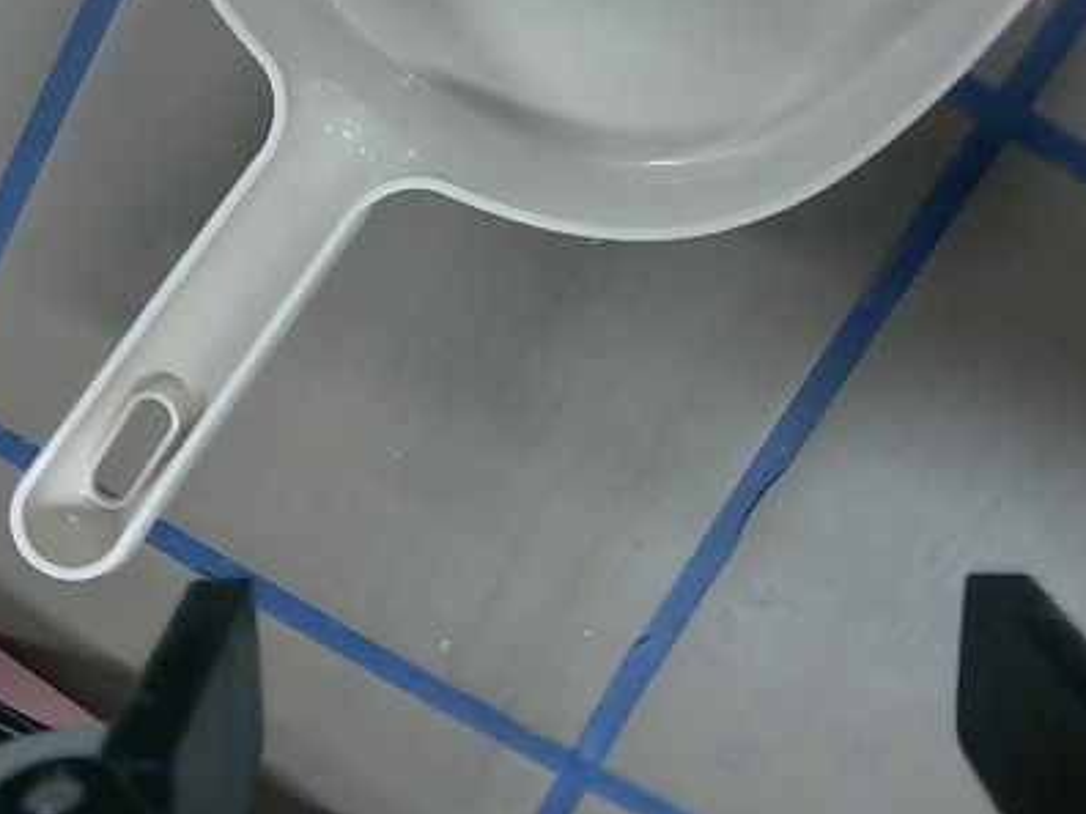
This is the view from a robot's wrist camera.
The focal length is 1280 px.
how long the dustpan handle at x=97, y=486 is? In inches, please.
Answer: 5.3 in
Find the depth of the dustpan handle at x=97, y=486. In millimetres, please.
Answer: 312 mm
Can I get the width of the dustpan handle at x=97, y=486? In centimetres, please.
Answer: 3.0 cm
